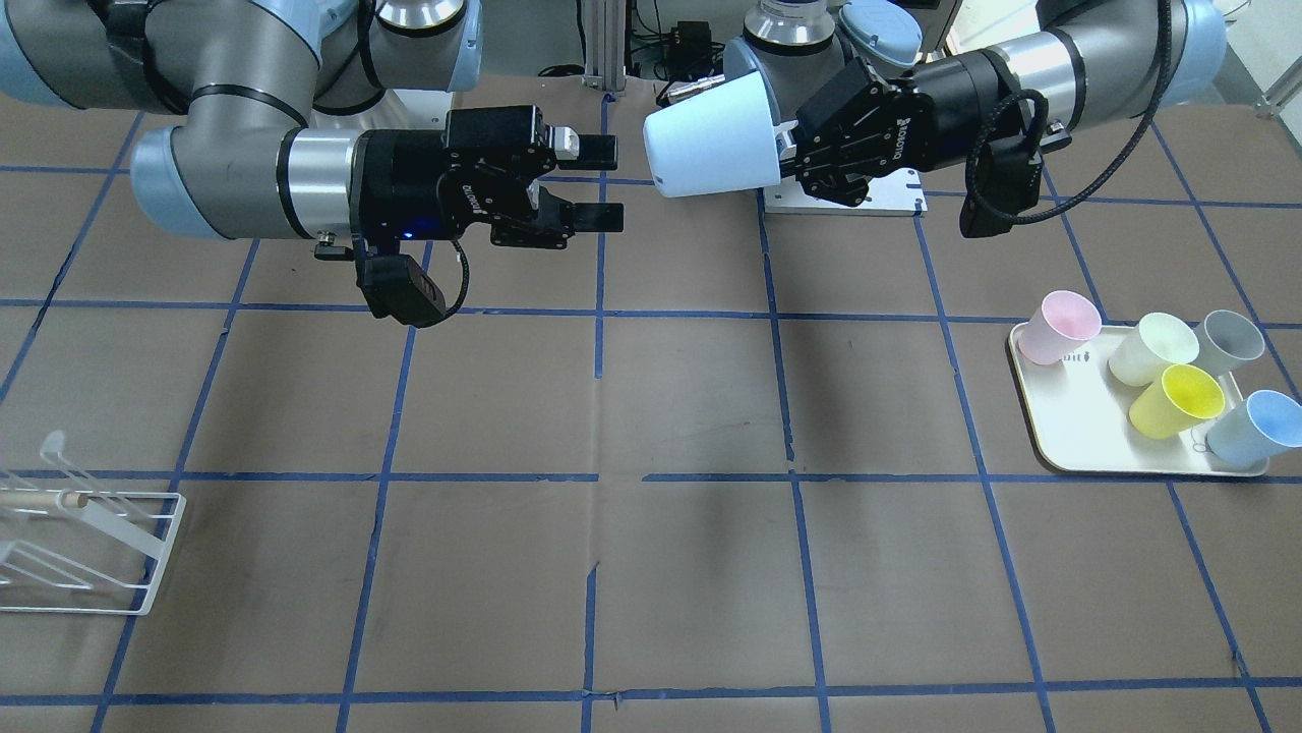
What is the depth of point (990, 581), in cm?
81.0
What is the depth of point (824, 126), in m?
0.489
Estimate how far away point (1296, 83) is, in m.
1.190
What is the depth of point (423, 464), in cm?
84.9
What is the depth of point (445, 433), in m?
0.870
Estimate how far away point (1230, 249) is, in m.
1.086
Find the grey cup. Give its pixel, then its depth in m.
(1226, 340), 0.930 m
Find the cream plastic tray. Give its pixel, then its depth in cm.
(1077, 410), 92.6 cm
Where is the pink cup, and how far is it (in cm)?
(1064, 321), 94.3 cm
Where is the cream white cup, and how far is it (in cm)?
(1142, 352), 89.6 cm
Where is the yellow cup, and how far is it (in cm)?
(1184, 396), 89.2 cm
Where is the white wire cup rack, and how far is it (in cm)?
(73, 542), 78.2 cm
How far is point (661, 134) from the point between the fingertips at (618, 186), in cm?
4.7
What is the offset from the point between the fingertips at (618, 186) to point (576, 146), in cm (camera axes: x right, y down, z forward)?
-2.4, -1.1, -5.4
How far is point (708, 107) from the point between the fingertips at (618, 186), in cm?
8.1
